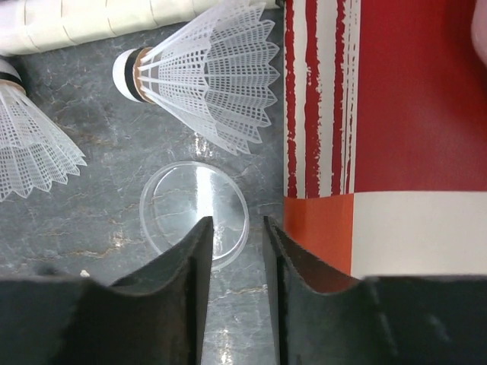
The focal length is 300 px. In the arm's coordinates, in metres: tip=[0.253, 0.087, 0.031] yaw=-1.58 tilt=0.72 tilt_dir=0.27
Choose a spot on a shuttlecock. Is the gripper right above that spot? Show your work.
Shuttlecock: at (217, 99)
Going straight down, the gripper lands at: (247, 213)
Offset right in the picture ≈ -0.016 m
Offset up in the picture ≈ 0.063 m
Picture right, in the arm's axes = (cos(yaw), sin(yaw)) = (cos(-1.58), sin(-1.58)) = (-0.009, -1.000)
Picture up, in the arm's axes = (-sin(yaw), cos(yaw)) = (1.000, -0.009)
Move = offset right × picture right + offset up × picture up = -0.016 × (-0.009, -1.000) + 0.063 × (1.000, -0.009) = (0.063, 0.015) m
New position = tip + move = (0.253, 0.087) + (0.063, 0.015) = (0.316, 0.102) m
Length of the move = √(0.063² + 0.015²) = 0.065 m
Lined up (within 0.02 m)? 0.065 ≥ 0.02, so no
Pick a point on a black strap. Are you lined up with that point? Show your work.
Black strap: at (131, 61)
Going straight down, the gripper lands at: (247, 213)
Offset right in the picture ≈ -0.049 m
Offset up in the picture ≈ 0.080 m
Picture right, in the arm's axes = (cos(yaw), sin(yaw)) = (cos(-1.58), sin(-1.58)) = (-0.009, -1.000)
Picture up, in the arm's axes = (-sin(yaw), cos(yaw)) = (1.000, -0.009)
Move = offset right × picture right + offset up × picture up = -0.049 × (-0.009, -1.000) + 0.080 × (1.000, -0.009) = (0.080, 0.048) m
New position = tip + move = (0.253, 0.087) + (0.080, 0.048) = (0.333, 0.135) m
Length of the move = √(0.080² + 0.048²) = 0.093 m
Lined up (within 0.02 m)? 0.093 ≥ 0.02, so no
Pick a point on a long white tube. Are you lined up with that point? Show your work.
Long white tube: at (34, 26)
Going straight down, the gripper lands at: (247, 213)
Offset right in the picture ≈ -0.104 m
Offset up in the picture ≈ 0.100 m
Picture right, in the arm's axes = (cos(yaw), sin(yaw)) = (cos(-1.58), sin(-1.58)) = (-0.009, -1.000)
Picture up, in the arm's axes = (-sin(yaw), cos(yaw)) = (1.000, -0.009)
Move = offset right × picture right + offset up × picture up = -0.104 × (-0.009, -1.000) + 0.100 × (1.000, -0.009) = (0.101, 0.103) m
New position = tip + move = (0.253, 0.087) + (0.101, 0.103) = (0.354, 0.190) m
Length of the move = √(0.101² + 0.103²) = 0.144 m
Lined up (within 0.02 m)? 0.144 ≥ 0.02, so no
